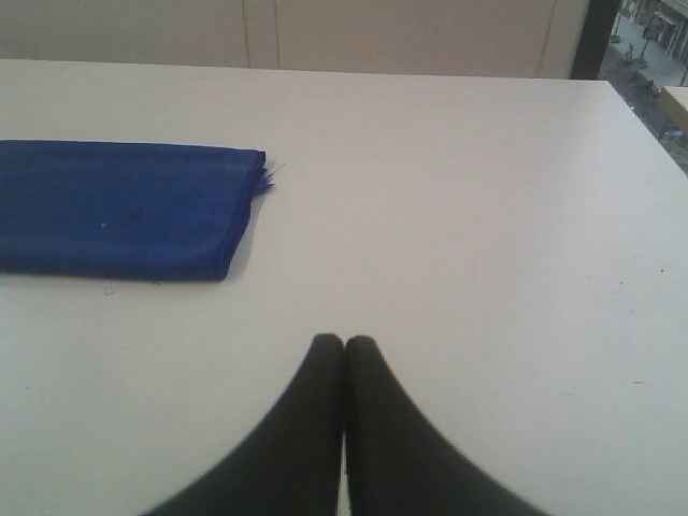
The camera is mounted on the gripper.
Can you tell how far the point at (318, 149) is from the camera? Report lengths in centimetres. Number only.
53.3
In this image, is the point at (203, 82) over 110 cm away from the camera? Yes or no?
no
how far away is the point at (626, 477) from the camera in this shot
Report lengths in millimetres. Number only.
259
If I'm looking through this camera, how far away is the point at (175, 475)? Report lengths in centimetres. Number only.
26.1
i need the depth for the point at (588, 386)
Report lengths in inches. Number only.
11.9
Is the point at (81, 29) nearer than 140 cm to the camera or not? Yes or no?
yes
